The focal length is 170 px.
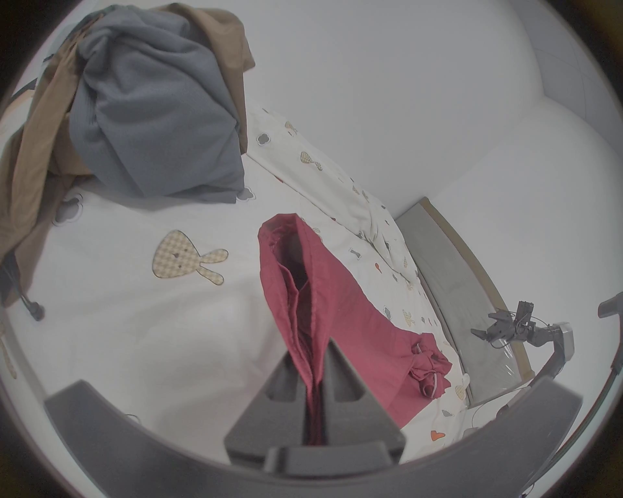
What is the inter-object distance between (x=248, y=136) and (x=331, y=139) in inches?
22.37

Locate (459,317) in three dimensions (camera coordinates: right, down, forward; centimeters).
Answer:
(90.1, 41.1, 77.0)

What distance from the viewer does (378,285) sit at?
0.47 m

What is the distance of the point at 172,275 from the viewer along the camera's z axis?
13.7cm

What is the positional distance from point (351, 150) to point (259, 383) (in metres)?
1.09

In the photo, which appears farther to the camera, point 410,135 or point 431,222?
point 431,222

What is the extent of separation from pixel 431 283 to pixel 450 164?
3.169ft

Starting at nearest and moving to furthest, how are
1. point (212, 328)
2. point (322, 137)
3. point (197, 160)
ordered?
point (212, 328) < point (197, 160) < point (322, 137)

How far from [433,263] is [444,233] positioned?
245 mm

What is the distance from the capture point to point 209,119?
0.14 meters

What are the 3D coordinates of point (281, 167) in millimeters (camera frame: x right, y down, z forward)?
(-87, -242, 456)

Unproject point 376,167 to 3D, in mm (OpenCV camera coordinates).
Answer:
(429, -547, 999)

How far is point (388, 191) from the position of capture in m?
1.17

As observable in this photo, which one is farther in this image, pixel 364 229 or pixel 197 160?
pixel 364 229

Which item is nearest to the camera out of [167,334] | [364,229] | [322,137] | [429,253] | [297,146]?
[167,334]

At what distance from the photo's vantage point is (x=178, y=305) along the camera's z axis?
126 mm

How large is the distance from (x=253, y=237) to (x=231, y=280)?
0.09 m

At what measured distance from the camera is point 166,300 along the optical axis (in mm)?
121

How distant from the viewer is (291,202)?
406mm

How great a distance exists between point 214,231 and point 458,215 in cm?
161.9

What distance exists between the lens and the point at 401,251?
691mm

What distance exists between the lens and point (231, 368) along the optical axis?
0.13 metres

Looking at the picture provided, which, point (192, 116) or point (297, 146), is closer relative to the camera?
point (192, 116)
